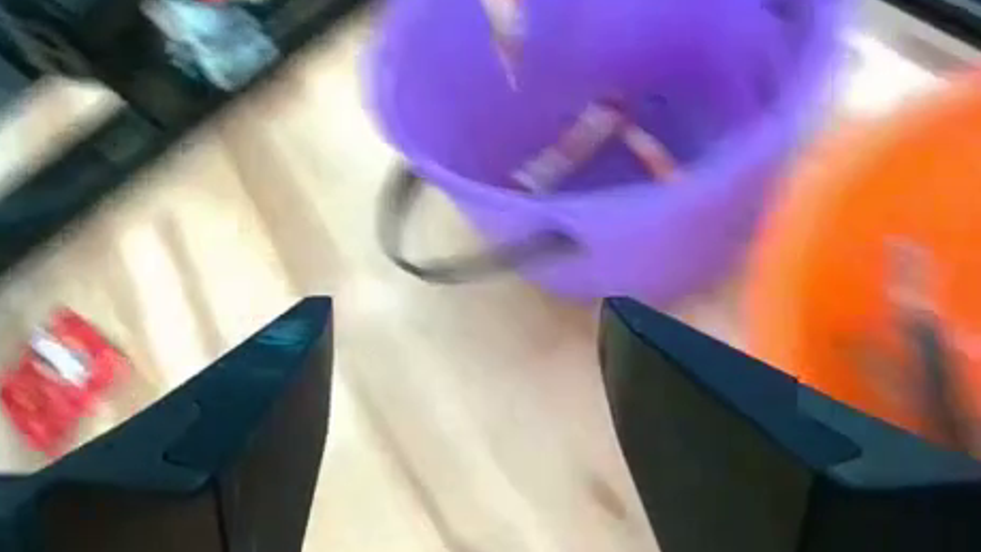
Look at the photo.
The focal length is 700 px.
> From the camera's view, to reach the purple bucket at (614, 50), which way must the orange bucket at (954, 262) travel horizontally?
1) right 2) left
2
> Ignoring left and right, is the purple bucket at (614, 50) up or down from the orange bucket at (954, 262) in the picture?
1) up 2) down
1
> depth check: moving the purple bucket at (614, 50) to the orange bucket at (954, 262), does it go closer to the camera or farther from it?
1) closer 2) farther
1
